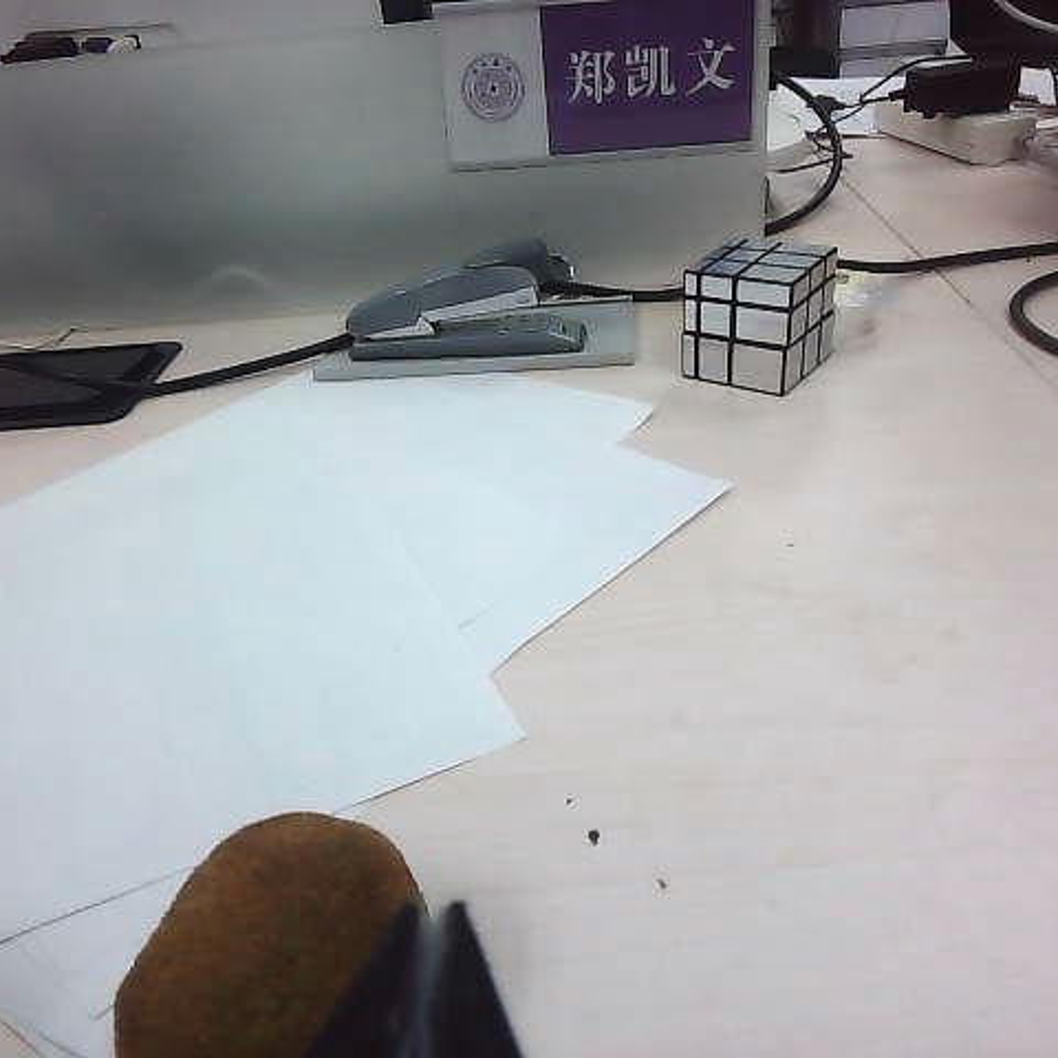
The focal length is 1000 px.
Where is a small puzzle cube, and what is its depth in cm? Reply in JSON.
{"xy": [759, 298], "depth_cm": 47.7}
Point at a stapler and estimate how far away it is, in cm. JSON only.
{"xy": [483, 314], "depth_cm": 56.1}
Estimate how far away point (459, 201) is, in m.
0.617
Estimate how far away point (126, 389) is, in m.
0.563
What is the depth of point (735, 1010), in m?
0.230
